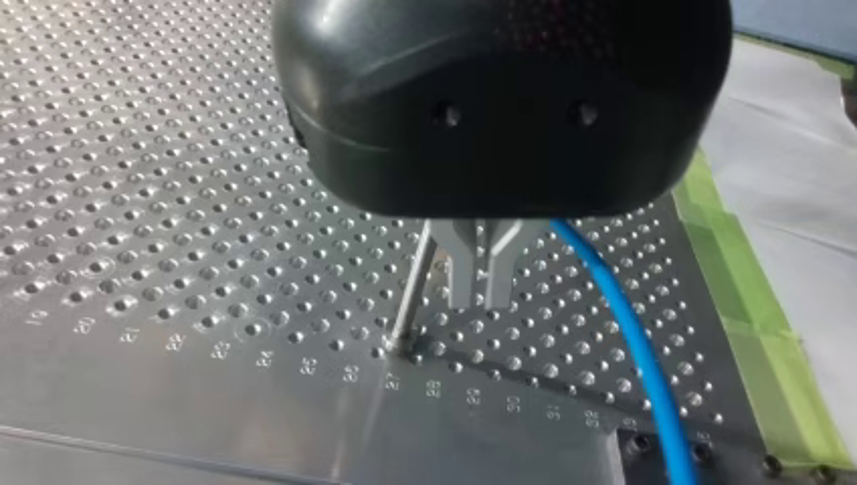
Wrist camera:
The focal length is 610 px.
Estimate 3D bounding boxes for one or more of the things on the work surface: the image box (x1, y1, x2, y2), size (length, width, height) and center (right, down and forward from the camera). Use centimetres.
metal rod: [386, 220, 437, 348], [0.8, 0.8, 7.3], [-0.9, 2.5, 28.1] cm

